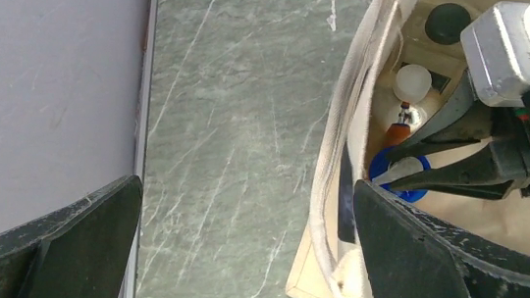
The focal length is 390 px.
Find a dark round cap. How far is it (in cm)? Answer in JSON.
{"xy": [450, 23], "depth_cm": 33.6}
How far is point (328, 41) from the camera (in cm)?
54.9
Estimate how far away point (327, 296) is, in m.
0.456
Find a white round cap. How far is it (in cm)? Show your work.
Pixel: (414, 79)
Endpoints: (404, 101), (420, 65)
Size in pixels = sqrt((420 - 404)**2 + (101 - 65)**2) = 39 px
Physical size ~ 3.4 cm
Depth = focal length * physical size / size in pixels = 390 * 3.4 / 39 = 34.0 cm
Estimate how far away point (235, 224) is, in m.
0.505
